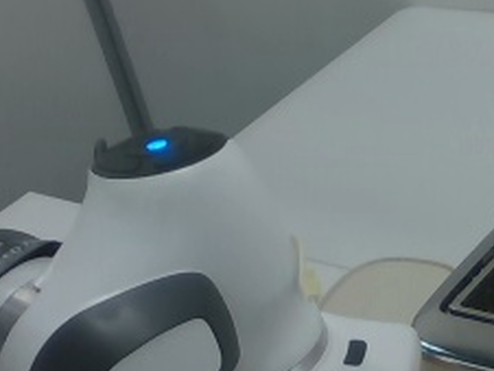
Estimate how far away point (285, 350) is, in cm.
69.0
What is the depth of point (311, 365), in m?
0.703
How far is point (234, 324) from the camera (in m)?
0.665
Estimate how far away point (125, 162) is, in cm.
64.3
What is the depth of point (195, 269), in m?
0.644
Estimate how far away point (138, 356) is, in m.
0.613
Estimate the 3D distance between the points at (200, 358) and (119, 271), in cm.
5.7
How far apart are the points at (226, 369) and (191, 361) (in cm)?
2.9
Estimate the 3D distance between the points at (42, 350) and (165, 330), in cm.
5.6
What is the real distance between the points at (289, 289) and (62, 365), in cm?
13.4
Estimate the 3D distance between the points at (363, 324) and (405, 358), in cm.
3.8
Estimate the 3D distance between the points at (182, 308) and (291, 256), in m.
0.083
